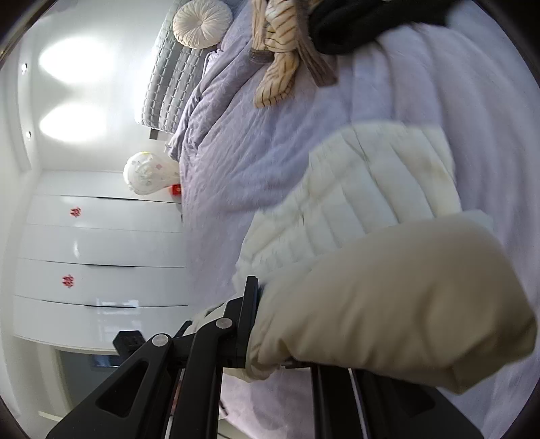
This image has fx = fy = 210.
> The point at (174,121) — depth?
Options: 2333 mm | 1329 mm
1329 mm
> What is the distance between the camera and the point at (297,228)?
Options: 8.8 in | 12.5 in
12.5 in
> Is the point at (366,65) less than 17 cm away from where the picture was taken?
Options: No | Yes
No
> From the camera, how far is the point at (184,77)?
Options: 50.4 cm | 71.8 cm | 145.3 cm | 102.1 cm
102.1 cm
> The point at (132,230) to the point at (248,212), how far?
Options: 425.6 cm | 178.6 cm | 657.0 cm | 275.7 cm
178.6 cm
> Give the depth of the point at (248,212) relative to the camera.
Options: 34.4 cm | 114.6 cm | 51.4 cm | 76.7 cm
51.4 cm
